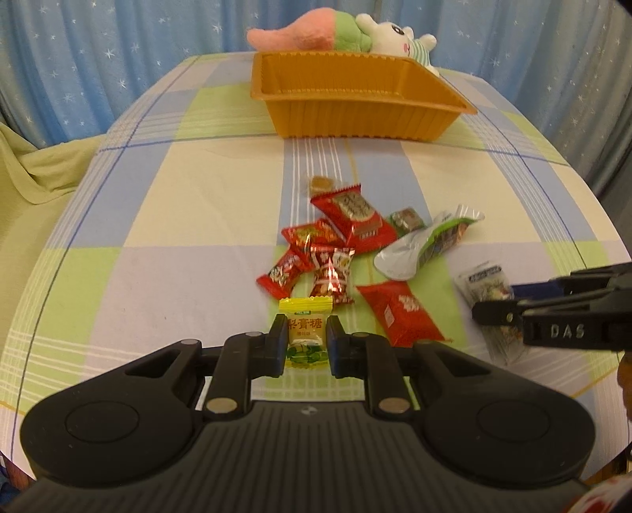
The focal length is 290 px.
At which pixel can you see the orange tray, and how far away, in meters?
(355, 115), 0.308 meters

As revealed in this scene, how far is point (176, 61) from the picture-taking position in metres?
0.646

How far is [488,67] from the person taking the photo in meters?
0.674

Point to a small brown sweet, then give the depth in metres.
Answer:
(321, 183), 0.279 metres

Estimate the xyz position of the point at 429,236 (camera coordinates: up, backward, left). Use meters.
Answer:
(0.010, -0.207, -0.090)

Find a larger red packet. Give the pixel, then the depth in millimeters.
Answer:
[355, 220], 229 millimeters

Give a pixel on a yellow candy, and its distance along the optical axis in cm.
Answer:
(306, 336), 14.4 cm

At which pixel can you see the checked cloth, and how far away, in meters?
[177,220], 0.259 meters

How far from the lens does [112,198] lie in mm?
276

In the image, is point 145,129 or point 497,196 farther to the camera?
point 145,129

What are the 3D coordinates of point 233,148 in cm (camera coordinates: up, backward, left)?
(12.1, -32.9, 9.0)

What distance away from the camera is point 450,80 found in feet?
1.805

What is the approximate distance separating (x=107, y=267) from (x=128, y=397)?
219 mm

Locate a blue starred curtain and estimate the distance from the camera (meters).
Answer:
(98, 59), 0.560 meters

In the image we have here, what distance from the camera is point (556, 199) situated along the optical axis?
31.2 cm

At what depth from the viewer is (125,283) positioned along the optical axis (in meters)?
0.216

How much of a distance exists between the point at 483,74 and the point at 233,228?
2.942 ft

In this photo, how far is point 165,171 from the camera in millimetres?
304

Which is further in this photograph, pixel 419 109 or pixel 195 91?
pixel 195 91

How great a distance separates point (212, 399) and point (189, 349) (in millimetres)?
31

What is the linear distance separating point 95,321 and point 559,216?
21.19 inches

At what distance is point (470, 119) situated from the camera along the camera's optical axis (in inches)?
16.53

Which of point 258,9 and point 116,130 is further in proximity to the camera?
point 258,9
